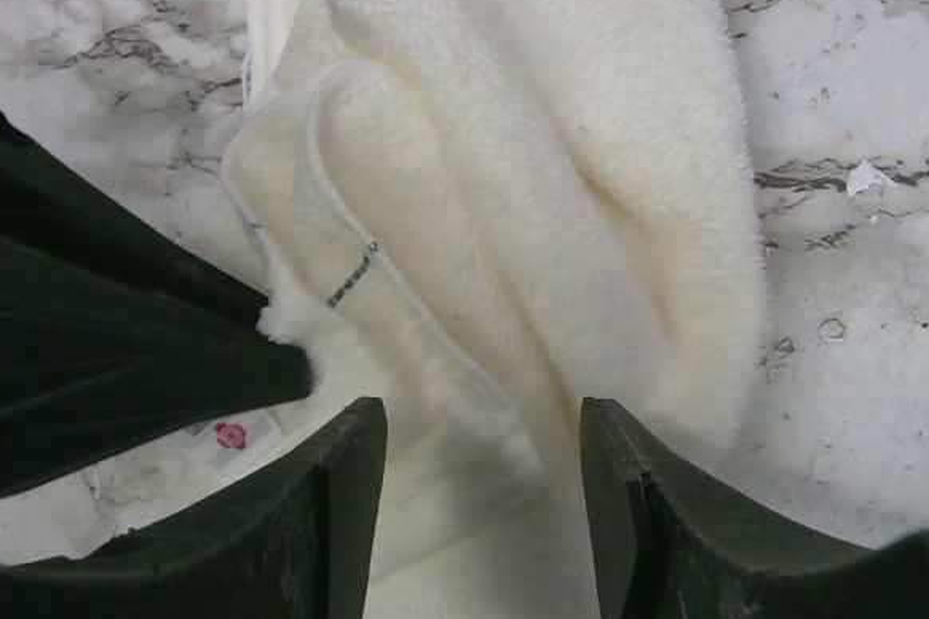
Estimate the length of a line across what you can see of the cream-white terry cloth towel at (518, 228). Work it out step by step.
True size: about 11.4 cm
Opposite edges: (271, 261), (752, 197)
Size in the image = sqrt((752 - 271)^2 + (261 - 197)^2) = 485 px
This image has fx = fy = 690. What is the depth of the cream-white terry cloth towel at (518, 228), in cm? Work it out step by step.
Distance from the camera = focal length * true size / size in the image = 690 * 11.4 / 485 = 16.2 cm
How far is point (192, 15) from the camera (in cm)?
24.2
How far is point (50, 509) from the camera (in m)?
0.257
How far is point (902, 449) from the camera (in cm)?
16.3
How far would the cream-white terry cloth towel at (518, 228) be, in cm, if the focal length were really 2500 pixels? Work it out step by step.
Distance from the camera = focal length * true size / size in the image = 2500 * 11.4 / 485 = 58.8 cm
